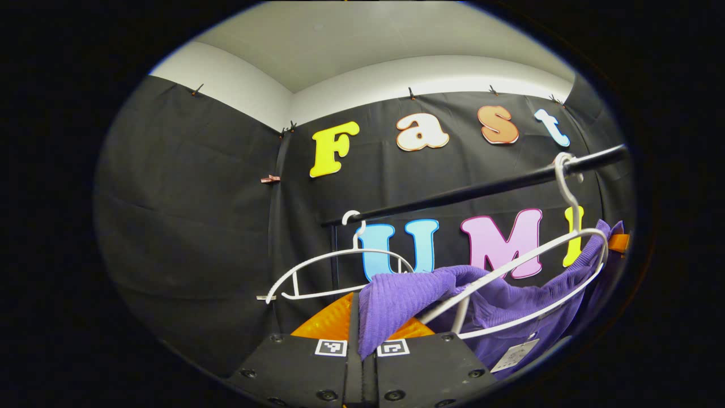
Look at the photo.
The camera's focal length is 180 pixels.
Of the black rail near (481, 190) and pixel (412, 240), the one sitting further away is pixel (412, 240).
Of pixel (312, 200) and pixel (281, 133), the one farther from the camera is pixel (281, 133).
The distance separating the black rail near (481, 190) and pixel (281, 133) is roughly 50.5 inches.
In this image, the depth of pixel (298, 155) is roughly 37.8 inches.
A straight line from pixel (234, 201) to pixel (311, 92) would be 56.8 inches long.
The actual distance between pixel (326, 100) and pixel (298, 155) is close to 30.3 inches.
Pixel (234, 201) and pixel (311, 92) differ in depth, and the closer of them is pixel (234, 201).
